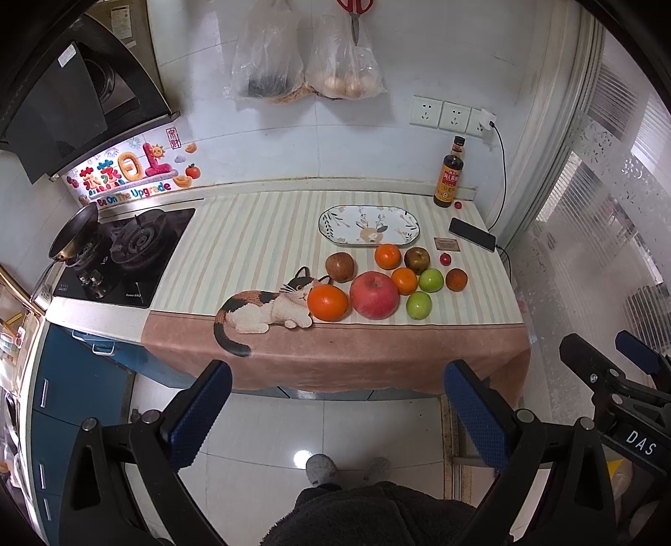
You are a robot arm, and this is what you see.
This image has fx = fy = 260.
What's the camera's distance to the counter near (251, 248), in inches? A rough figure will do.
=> It's roughly 26 inches from the lens.
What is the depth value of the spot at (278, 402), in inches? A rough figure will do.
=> Maybe 44 inches.
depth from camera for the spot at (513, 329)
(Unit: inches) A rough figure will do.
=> Maybe 20 inches.
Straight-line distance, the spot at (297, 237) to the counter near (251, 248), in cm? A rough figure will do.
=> About 13 centimeters, straight-line.
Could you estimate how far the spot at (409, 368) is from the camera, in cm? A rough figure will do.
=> About 51 centimeters from the camera.
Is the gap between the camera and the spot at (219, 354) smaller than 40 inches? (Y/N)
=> Y
